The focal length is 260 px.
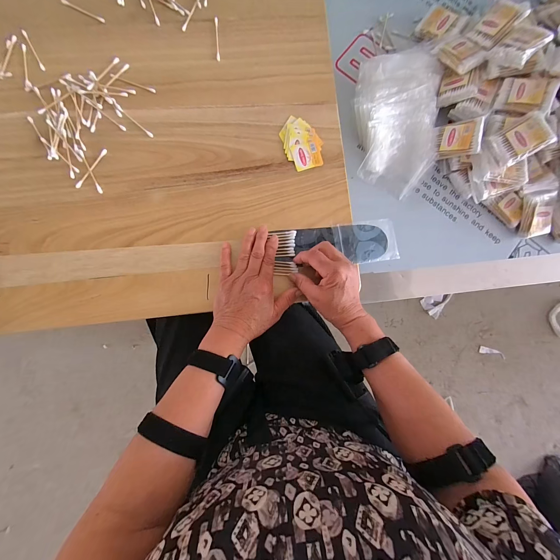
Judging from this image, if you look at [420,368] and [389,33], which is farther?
[420,368]

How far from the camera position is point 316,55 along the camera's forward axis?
0.42 meters

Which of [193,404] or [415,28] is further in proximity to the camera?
[415,28]

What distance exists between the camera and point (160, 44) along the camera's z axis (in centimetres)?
40.7

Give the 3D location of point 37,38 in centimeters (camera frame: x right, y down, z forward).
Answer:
(-36.8, -36.7, 39.2)

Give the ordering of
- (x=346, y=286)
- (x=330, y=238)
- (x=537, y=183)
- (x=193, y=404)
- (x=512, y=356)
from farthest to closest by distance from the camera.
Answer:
(x=512, y=356), (x=537, y=183), (x=330, y=238), (x=346, y=286), (x=193, y=404)

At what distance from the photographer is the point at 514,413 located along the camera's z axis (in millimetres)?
907

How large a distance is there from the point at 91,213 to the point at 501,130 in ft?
2.15

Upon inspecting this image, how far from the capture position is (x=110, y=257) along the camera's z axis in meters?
0.38

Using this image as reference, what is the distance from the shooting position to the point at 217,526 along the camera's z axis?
6.45 inches

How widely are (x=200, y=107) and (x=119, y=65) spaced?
13.0cm

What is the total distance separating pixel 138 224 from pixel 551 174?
690 mm

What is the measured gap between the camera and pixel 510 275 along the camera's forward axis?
0.47 metres

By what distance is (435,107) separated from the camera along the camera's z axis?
1.436 ft

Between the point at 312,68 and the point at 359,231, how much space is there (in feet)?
0.91

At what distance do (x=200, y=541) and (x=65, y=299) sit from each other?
36.0 cm

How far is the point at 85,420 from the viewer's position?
82.5cm

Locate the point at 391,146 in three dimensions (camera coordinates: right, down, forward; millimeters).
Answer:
(193, -231, 445)

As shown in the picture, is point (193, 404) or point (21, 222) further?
point (21, 222)

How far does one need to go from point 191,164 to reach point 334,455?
16.49 inches

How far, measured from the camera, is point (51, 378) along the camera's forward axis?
814 millimetres

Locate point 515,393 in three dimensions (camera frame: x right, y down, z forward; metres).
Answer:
(0.833, 0.403, 0.911)

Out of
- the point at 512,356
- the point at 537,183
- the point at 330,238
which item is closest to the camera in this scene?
the point at 330,238
